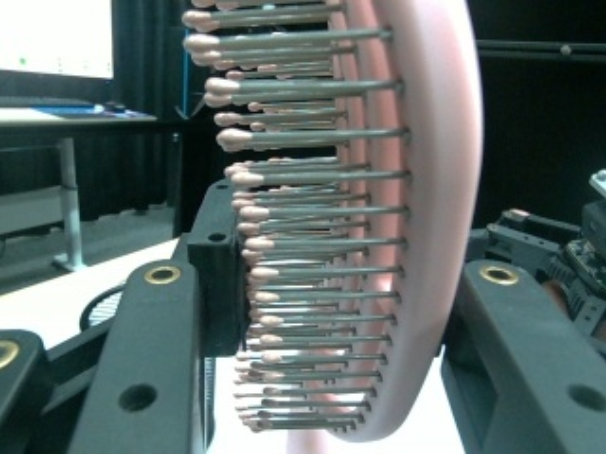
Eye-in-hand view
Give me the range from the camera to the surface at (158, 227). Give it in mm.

About 2327 mm.

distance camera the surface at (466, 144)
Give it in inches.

About 2.5 in.

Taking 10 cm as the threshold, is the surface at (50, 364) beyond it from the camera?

No.

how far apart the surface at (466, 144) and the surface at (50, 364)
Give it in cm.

About 7.5 cm.

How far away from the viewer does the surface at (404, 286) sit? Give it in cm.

About 7.3 cm.

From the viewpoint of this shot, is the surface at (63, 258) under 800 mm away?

No.

